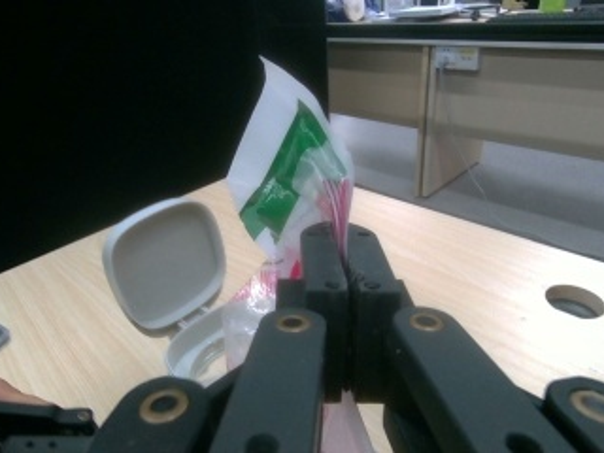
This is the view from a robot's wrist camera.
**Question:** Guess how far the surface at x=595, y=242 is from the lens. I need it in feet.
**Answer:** 5.5

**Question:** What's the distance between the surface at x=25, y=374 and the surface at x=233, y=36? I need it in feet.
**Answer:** 3.1

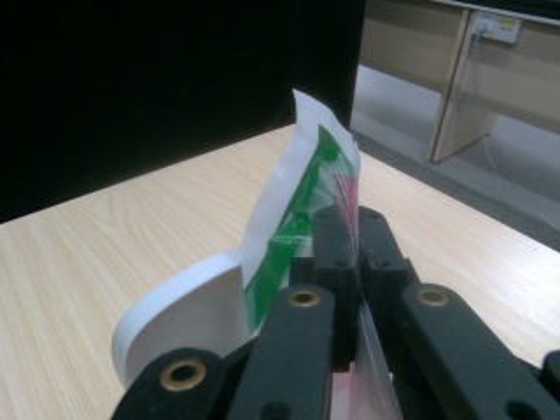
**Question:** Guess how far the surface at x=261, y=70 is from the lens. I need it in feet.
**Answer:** 3.8

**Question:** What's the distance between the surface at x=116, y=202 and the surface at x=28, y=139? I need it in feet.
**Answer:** 1.5

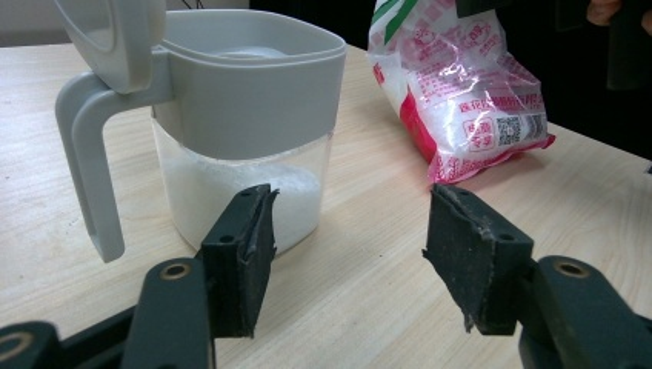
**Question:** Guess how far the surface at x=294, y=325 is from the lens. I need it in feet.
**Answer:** 0.5

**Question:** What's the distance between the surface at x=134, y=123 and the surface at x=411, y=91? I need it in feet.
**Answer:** 0.7

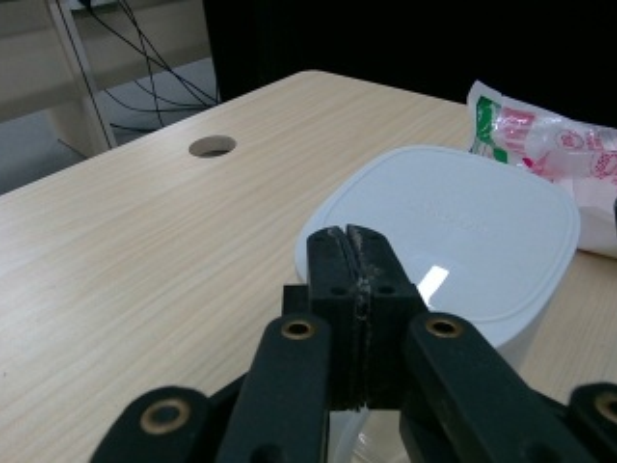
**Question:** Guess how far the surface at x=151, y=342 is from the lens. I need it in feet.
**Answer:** 0.8

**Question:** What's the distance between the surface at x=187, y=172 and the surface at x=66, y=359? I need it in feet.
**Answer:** 0.7

